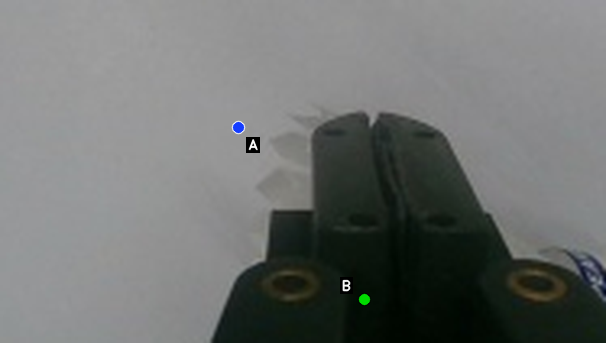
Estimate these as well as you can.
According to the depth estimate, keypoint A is 18 centimeters from the camera.
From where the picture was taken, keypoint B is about 8 centimeters away.
